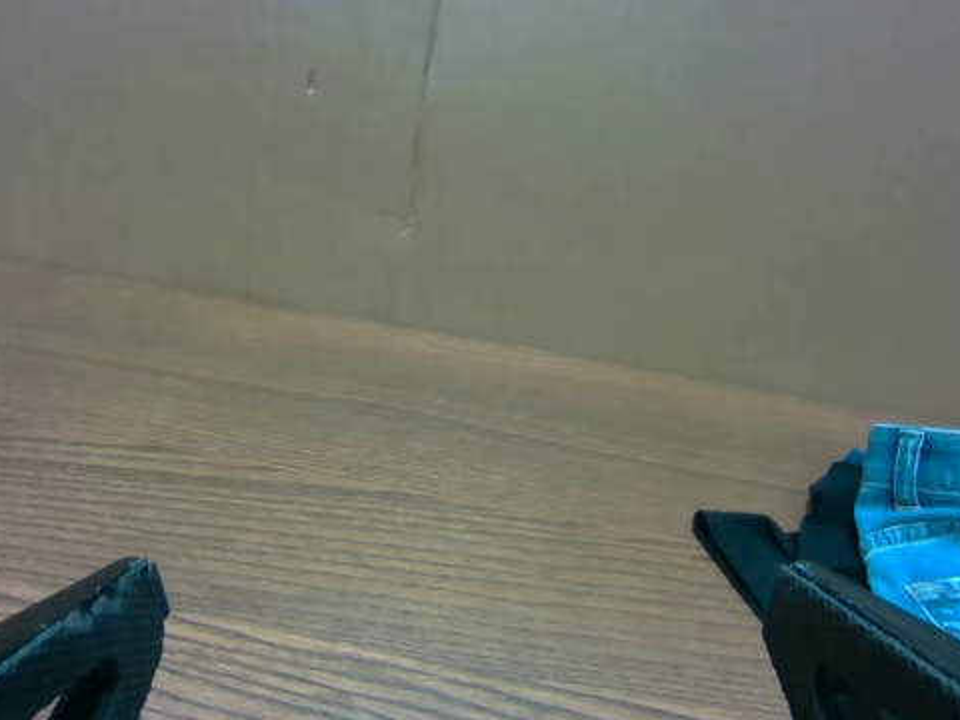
Suppose the dark garment at (x=747, y=543) and a cup placed at the exact middle of the image trade positions. Which way does the dark garment at (x=747, y=543) travel, left or right? left
Moving the dark garment at (x=747, y=543) away from the photo's centre by pushing: which side is the pusher on, left or right? left
